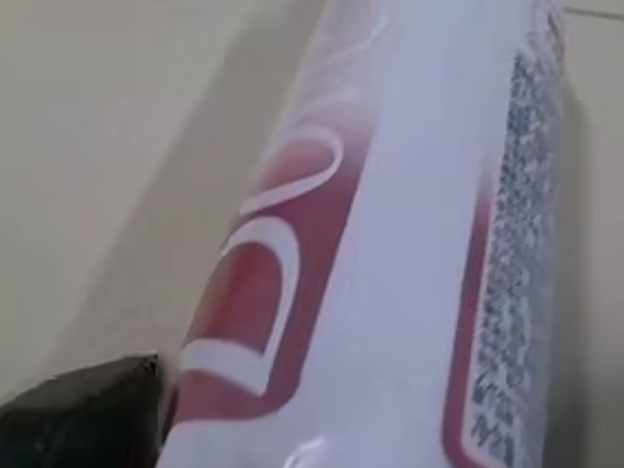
Query: Pixel (596, 316) is how far from the camera? A rough figure will do. Reply in plain English.
Result: The camera sees pixel (596, 316) at a depth of 12 cm.
Query: Pixel (494, 316) is how far from the camera? A rough figure will do. Reply in plain English.
Result: The camera sees pixel (494, 316) at a depth of 9 cm.
Query: Pixel (482, 236) is how far from the camera? A rough figure will do. Reply in plain English.
Result: The camera sees pixel (482, 236) at a depth of 9 cm.
Query: The white tube located at (371, 256) is how far from the camera? A rough figure will do. Reply in plain English.
Result: The camera sees the white tube located at (371, 256) at a depth of 9 cm.
Query: Pixel (32, 420) is how far from the camera? A rough figure will do. Reply in plain English.
Result: The camera sees pixel (32, 420) at a depth of 7 cm.
Query: Pixel (287, 424) is how far from the camera? A rough figure will do. Reply in plain English.
Result: The camera sees pixel (287, 424) at a depth of 7 cm.
